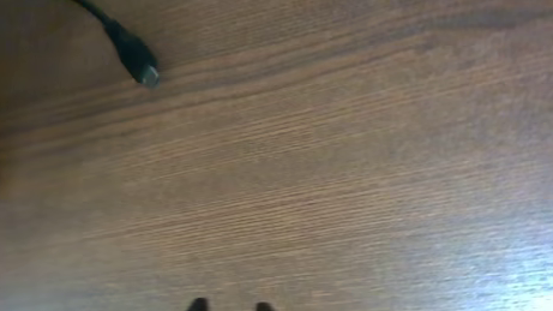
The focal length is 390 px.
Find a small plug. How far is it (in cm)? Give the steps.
Pixel: (136, 57)
Endpoints: (113, 23), (155, 86)
Span in pixels = √((155 − 113)² + (86 − 23)²) = 76 px
Actual span ≈ 5.1 cm
Depth = focal length × actual span ÷ span in pixels = 390 × 5.1 ÷ 76 = 26.2 cm
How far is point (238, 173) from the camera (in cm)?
25.5
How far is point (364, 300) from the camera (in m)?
0.24
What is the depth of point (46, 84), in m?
0.28
